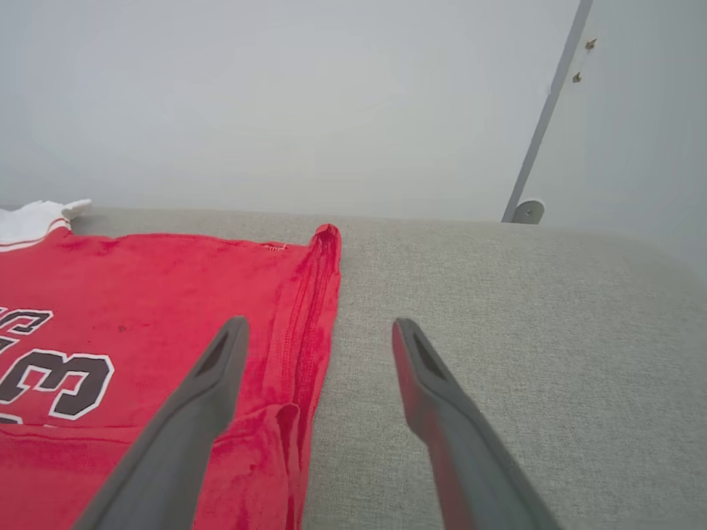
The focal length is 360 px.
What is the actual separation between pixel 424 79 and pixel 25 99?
1.784 feet

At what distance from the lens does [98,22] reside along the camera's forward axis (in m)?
0.386

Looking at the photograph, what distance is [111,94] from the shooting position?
1.453ft

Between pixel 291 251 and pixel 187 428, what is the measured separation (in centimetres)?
26.0

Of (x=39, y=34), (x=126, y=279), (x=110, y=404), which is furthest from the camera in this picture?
(x=39, y=34)

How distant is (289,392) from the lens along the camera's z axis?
214mm

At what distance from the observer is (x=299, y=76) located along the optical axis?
0.431 metres

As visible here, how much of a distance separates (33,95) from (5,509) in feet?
1.734

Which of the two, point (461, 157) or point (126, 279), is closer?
point (126, 279)

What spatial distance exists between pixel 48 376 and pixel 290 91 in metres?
0.390

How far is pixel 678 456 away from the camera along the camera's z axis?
8.70 inches

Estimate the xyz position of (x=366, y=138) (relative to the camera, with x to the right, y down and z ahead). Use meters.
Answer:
(0.016, -0.167, 0.483)

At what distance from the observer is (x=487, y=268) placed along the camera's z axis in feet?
1.094

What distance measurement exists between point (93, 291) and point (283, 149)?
0.307 m

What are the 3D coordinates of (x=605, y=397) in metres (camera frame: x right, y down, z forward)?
(0.161, 0.085, 0.245)

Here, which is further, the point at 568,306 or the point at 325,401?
the point at 568,306

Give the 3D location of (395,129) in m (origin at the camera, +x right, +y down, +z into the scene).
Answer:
(0.053, -0.176, 0.475)

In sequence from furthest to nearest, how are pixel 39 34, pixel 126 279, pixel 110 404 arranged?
pixel 39 34 > pixel 126 279 > pixel 110 404

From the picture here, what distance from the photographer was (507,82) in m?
0.437

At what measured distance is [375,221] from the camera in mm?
388

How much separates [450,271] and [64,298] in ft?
1.077

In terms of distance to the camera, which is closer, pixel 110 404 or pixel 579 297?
pixel 110 404

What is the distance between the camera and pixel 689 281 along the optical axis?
1.123 ft
